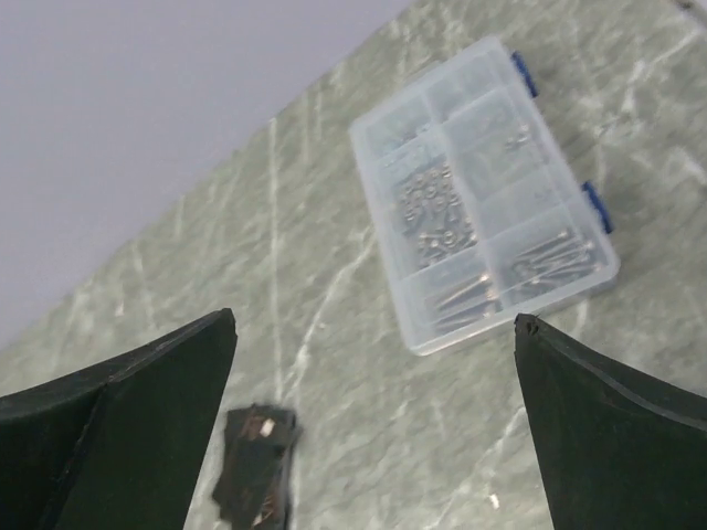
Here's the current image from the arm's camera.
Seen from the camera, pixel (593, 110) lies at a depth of 33 cm.
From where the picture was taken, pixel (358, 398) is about 36 cm away.
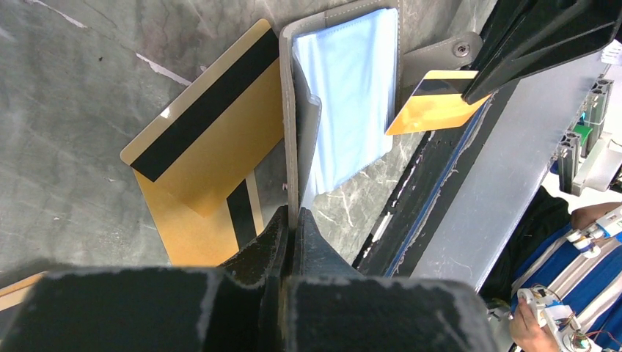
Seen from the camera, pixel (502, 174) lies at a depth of 45 cm.
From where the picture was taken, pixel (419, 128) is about 22 cm away.
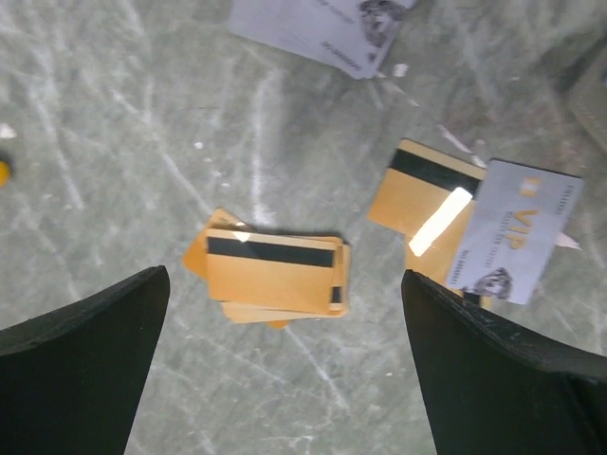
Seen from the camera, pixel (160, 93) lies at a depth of 25 cm.
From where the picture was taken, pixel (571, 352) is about 8 cm away.
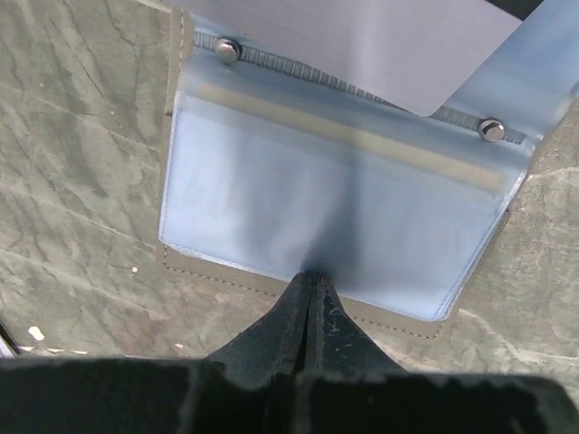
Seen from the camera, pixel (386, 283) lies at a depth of 14 cm.
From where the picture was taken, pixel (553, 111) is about 12 cm away.
